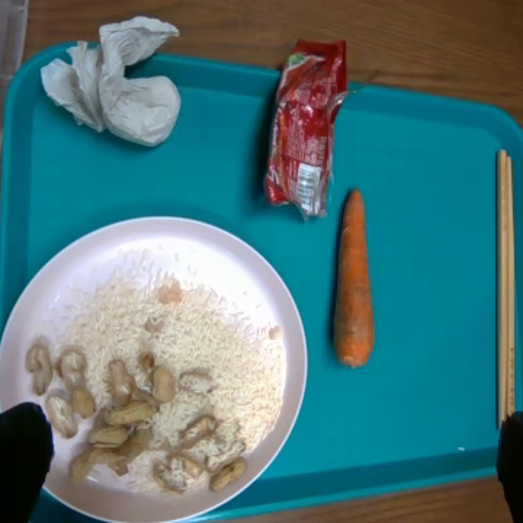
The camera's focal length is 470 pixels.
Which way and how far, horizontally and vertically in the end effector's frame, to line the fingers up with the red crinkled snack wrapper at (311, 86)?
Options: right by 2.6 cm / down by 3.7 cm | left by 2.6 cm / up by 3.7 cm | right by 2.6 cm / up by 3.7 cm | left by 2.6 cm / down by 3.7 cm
right by 2.6 cm / up by 3.7 cm
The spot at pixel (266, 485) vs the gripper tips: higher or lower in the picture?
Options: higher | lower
lower
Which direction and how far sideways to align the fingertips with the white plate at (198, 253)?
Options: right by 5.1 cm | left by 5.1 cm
left by 5.1 cm
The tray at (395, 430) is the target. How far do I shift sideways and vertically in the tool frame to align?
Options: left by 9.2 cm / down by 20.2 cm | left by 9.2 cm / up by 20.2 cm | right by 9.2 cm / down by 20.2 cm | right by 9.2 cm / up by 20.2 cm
right by 9.2 cm / down by 20.2 cm
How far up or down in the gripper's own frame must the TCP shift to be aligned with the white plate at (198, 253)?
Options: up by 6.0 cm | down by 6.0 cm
down by 6.0 cm
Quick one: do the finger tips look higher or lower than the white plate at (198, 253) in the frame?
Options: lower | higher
lower
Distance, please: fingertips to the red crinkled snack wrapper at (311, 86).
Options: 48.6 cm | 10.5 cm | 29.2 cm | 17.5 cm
29.2 cm
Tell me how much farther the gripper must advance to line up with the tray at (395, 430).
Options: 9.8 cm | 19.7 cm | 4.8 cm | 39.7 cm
19.7 cm
